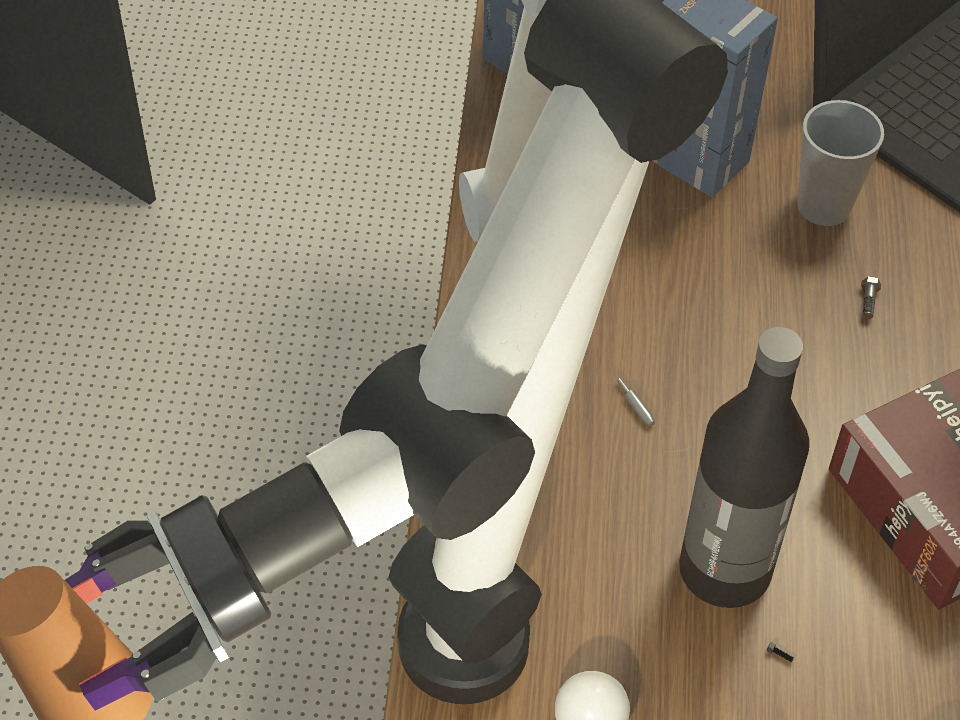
Prompt: i need the depth for the bottle at (747, 481)
A. 2.61 metres
B. 1.31 metres
Response: B.

Prompt: Is the plug at (637, 404) farther from the camera than point (261, 465), or is it the other way around?
A. the plug at (637, 404)
B. point (261, 465)
Response: B.

Prompt: Give me the depth of the bolt at (870, 295).
A. 1.63 metres
B. 0.80 metres
Response: A.

